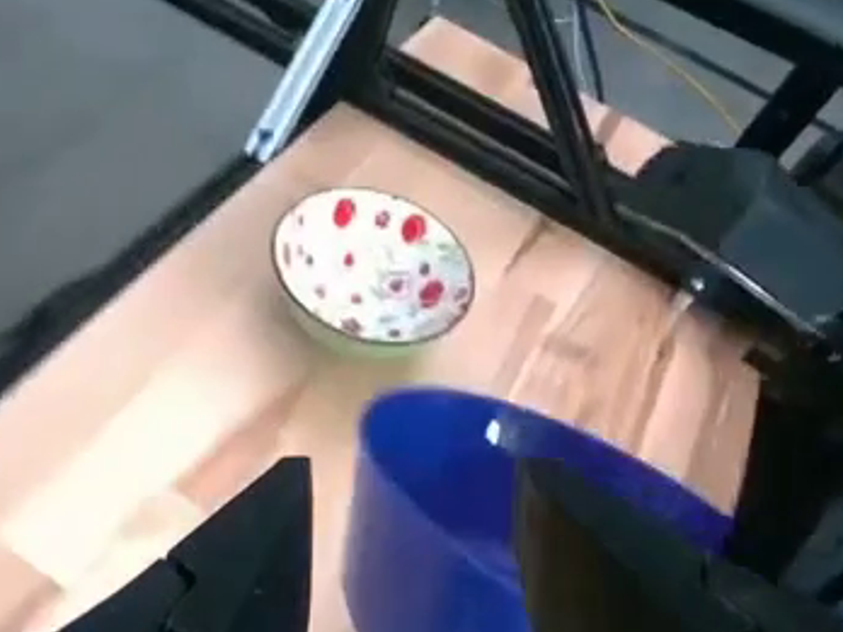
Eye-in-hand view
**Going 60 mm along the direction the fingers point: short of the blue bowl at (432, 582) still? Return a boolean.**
False

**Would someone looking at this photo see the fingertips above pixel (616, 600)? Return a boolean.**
True

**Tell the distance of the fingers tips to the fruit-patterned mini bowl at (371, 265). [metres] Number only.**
0.413

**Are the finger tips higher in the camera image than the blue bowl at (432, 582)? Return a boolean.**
True

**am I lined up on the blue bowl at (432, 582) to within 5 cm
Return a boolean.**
True

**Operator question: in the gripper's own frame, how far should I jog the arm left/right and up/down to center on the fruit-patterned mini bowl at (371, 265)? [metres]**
0.004 right, then 0.071 down

